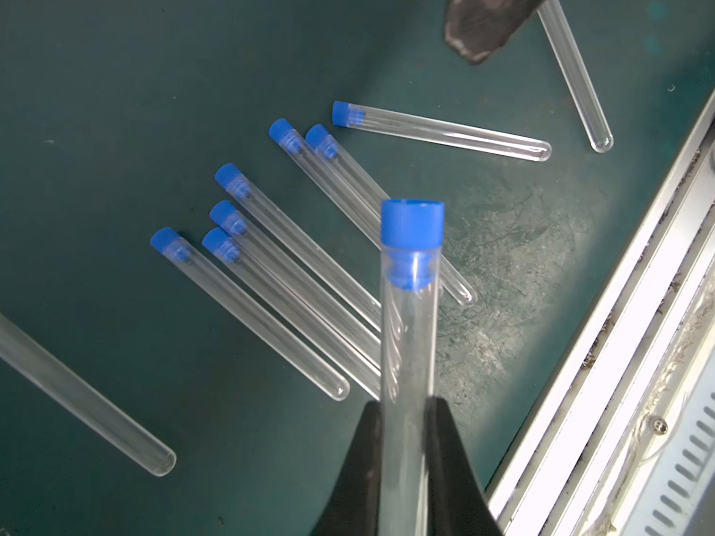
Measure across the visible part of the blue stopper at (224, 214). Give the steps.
Real span ≈ 2.5 cm
Edges: (214, 205), (244, 232)
Apparent span = √((244 − 214)² + (232 − 205)²) = 40 px
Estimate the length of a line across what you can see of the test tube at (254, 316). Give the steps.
Real span ≈ 15.9 cm
Edges: (156, 232), (346, 395)
Apparent span = √((346 − 156)² + (395 − 232)²) = 250 px
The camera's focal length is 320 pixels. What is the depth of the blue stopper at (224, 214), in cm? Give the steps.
Distance from the camera = focal length × real span ÷ apparent span = 320 × 2.5 ÷ 40 = 20.0 cm
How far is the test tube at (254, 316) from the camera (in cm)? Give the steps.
Distance from the camera = focal length × real span ÷ apparent span = 320 × 15.9 ÷ 250 = 20.4 cm
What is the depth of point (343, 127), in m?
0.223
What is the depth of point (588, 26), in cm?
24.4
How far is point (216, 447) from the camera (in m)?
0.203
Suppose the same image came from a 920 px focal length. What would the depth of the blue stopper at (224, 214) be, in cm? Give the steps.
Distance from the camera = focal length × real span ÷ apparent span = 920 × 2.5 ÷ 40 = 57.5 cm
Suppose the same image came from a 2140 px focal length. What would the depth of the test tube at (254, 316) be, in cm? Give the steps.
Distance from the camera = focal length × real span ÷ apparent span = 2140 × 15.9 ÷ 250 = 136.1 cm
